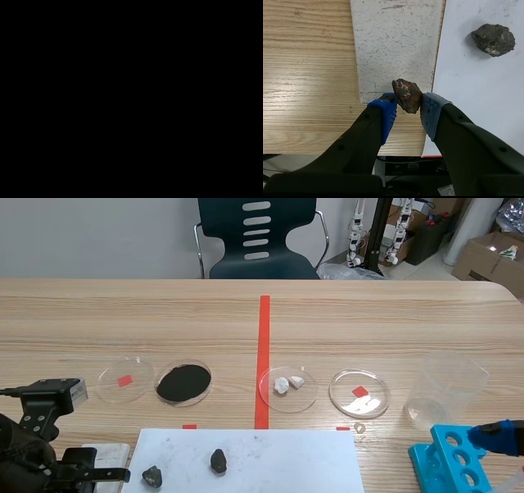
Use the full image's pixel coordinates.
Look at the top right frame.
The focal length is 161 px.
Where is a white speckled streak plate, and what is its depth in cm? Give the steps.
Position in the image: (393, 45)
Opposite edges: (355, 51), (436, 51)
Size in pixels = 436 - 355 = 81 px
Real size ≈ 5.9 cm
Depth = focal length × real size / size in pixels = 161 × 5.9 / 81 = 11.7 cm
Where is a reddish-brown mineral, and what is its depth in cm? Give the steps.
Position in the image: (406, 95)
Opposite edges: (404, 79), (414, 113)
Size in pixels = √((414 - 404)² + (113 - 79)²) = 35 px
Real size ≈ 2.9 cm
Depth = focal length × real size / size in pixels = 161 × 2.9 / 35 = 13.3 cm
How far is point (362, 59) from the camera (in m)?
0.121
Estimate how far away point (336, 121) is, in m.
0.161
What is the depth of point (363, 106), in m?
0.154
